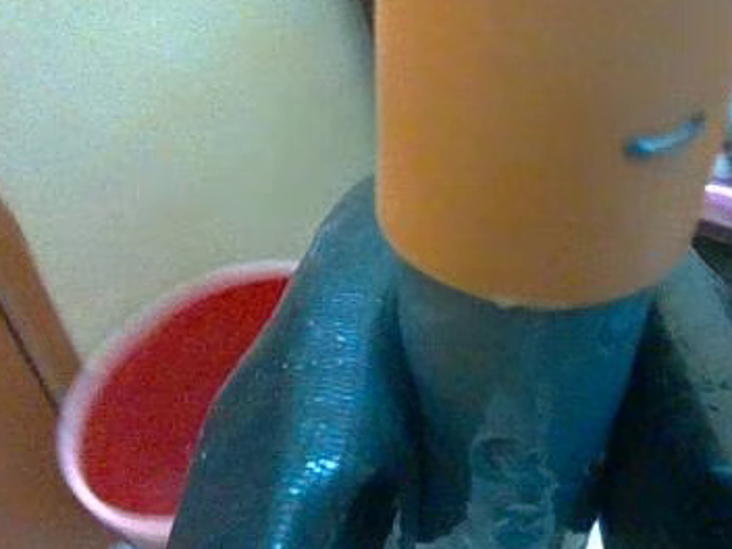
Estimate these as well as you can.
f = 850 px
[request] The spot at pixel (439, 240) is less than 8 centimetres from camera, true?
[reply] Yes
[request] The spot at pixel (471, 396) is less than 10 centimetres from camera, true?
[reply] Yes
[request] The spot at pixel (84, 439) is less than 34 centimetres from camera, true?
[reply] No
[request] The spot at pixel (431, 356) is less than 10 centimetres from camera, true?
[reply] Yes
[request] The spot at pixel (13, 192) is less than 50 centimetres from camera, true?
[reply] No
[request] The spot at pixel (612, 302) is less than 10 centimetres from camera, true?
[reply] Yes
